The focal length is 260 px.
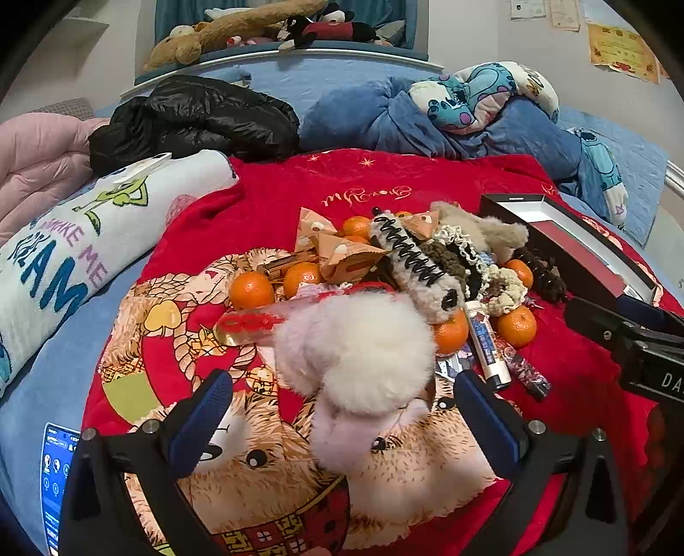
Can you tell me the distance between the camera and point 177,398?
0.14 m

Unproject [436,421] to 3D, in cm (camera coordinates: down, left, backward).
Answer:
(8.0, -5.9, -14.4)

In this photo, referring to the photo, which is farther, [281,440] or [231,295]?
[231,295]

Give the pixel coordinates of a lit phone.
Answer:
(58, 483)

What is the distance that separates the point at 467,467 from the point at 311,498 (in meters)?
0.09

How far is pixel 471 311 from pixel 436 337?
5.4cm

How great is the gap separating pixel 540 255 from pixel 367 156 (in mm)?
446

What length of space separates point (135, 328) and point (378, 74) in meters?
1.34

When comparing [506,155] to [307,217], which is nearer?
[307,217]

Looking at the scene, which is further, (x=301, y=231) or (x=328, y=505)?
(x=301, y=231)

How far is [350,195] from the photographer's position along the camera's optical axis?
0.42m

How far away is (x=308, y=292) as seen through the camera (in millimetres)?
189

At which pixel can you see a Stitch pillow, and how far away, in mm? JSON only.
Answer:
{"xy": [470, 99], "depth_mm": 565}

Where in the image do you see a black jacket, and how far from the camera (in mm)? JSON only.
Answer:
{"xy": [193, 116], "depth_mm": 457}

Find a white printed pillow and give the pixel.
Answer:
(86, 240)

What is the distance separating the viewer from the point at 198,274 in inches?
8.95

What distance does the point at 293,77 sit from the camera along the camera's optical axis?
861mm

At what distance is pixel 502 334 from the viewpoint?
0.19 metres

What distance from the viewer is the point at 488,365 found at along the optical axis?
166mm

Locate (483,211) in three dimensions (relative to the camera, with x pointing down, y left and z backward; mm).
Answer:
(-133, -227, -366)

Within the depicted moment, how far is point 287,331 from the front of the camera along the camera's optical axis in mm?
151
